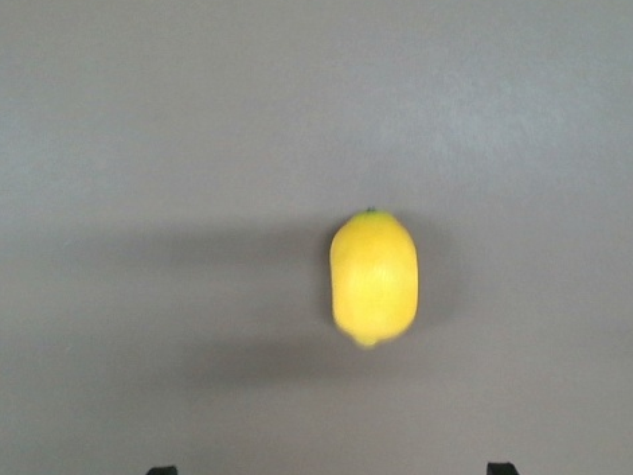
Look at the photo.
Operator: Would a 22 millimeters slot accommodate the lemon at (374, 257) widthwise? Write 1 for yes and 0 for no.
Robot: 0
